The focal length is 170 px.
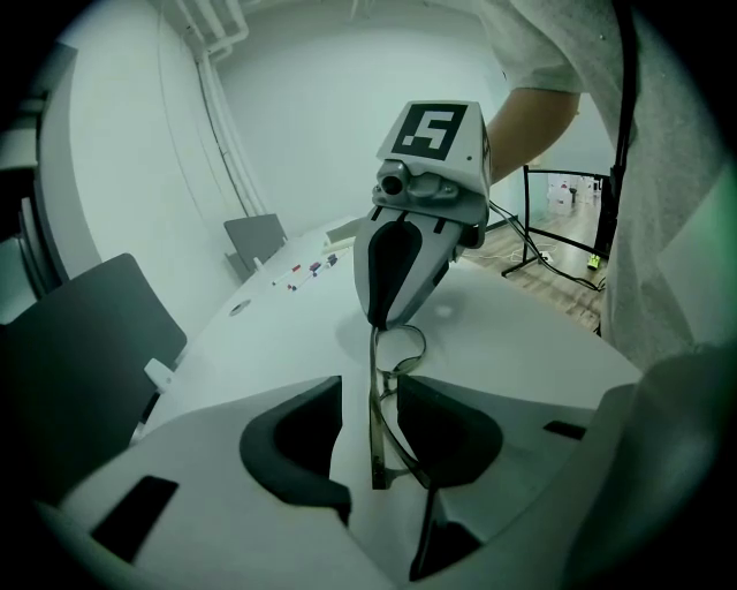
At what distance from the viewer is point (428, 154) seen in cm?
10.6

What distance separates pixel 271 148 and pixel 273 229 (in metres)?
0.733

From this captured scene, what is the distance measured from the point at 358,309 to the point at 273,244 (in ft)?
3.470

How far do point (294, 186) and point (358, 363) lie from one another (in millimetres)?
1572

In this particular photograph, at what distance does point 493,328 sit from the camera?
0.147 metres

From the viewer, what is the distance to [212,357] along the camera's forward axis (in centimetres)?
24.1

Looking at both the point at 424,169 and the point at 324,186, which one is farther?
the point at 324,186

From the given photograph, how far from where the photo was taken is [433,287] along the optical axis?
0.457 ft

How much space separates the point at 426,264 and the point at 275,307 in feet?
1.031

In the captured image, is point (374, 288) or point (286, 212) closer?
point (374, 288)

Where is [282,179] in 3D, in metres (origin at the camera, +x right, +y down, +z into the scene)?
(-0.713, -0.939, 1.200)

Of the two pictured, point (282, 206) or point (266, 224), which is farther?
point (282, 206)

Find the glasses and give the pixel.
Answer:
(374, 393)

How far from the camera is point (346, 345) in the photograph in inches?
7.53

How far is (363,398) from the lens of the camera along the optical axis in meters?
0.132

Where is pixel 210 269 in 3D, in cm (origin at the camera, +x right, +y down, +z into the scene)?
(-64.0, -9.6, 55.4)

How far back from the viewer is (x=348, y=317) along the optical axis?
0.234 meters

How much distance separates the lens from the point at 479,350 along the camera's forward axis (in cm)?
13.4
